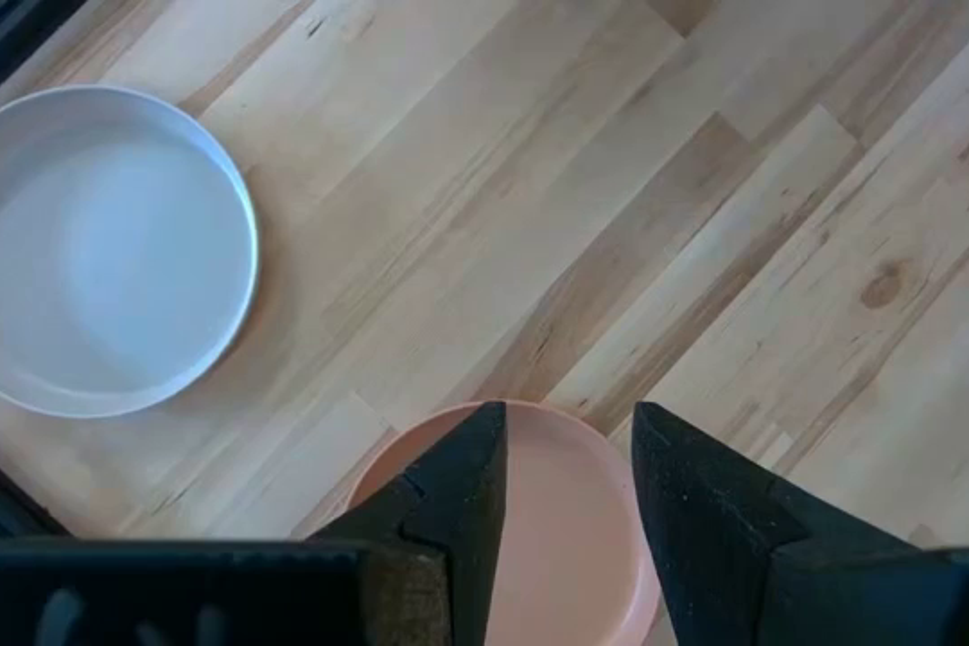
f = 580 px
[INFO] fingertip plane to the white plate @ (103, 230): 24 centimeters.
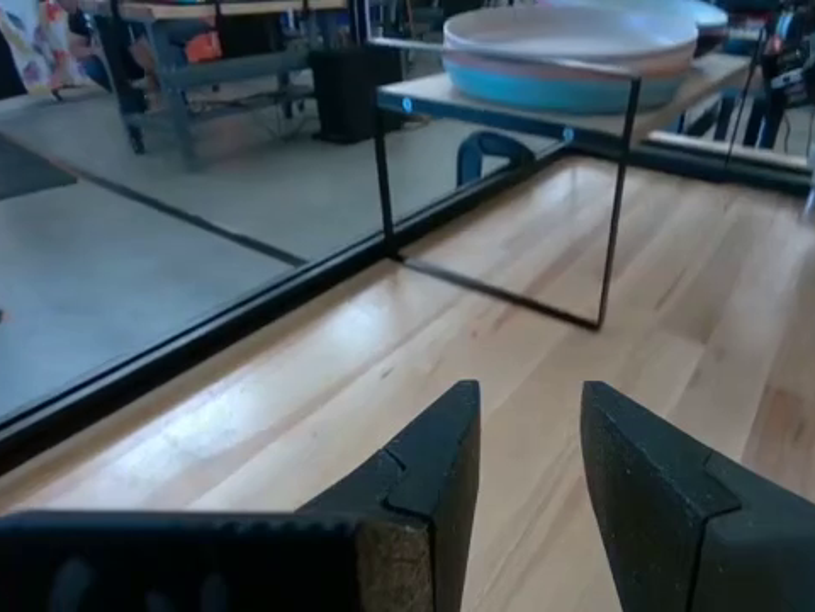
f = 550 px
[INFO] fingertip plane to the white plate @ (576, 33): 42 centimeters.
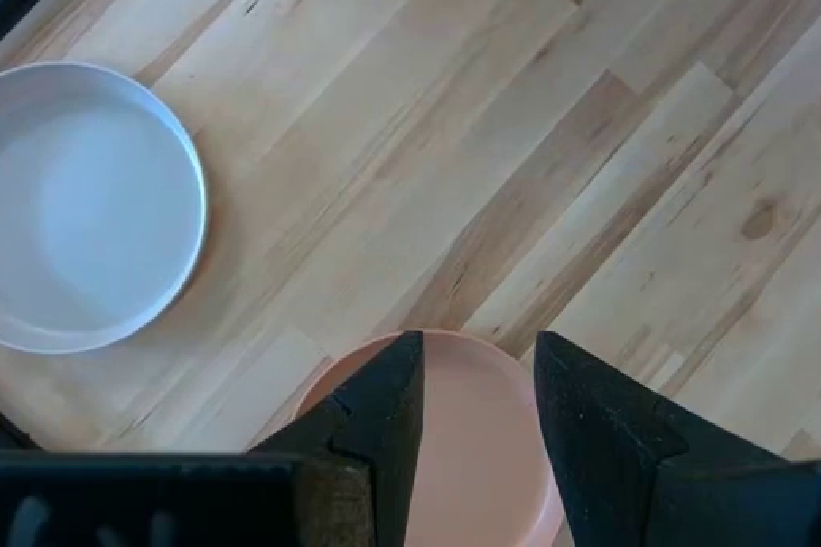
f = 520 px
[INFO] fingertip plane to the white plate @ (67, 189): 24 centimeters.
